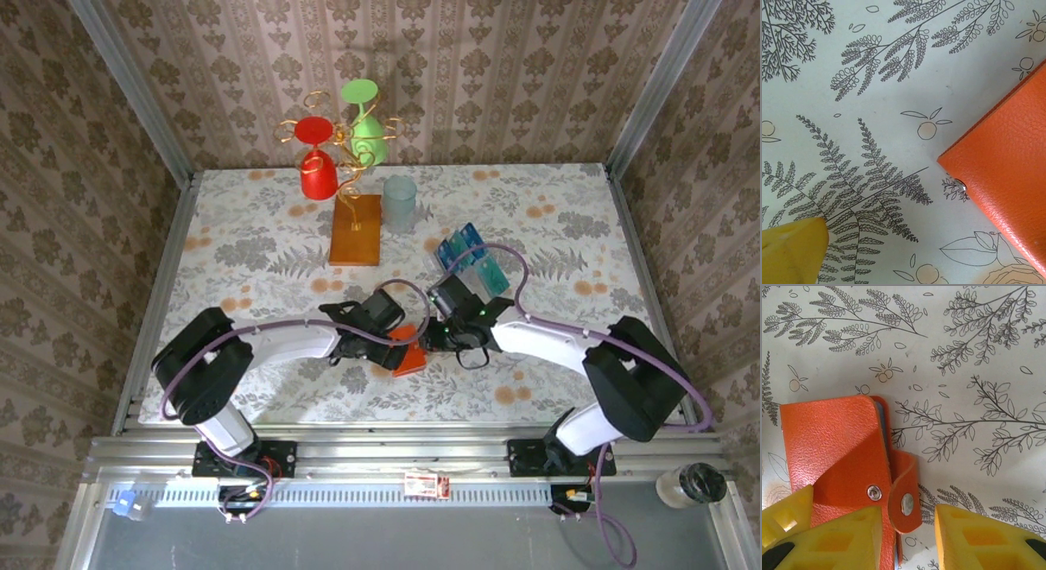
(1) Is the card holder at 1041,171 inside 2 centimetres of the manipulator's finger tips? Answer yes or no.
Solution: no
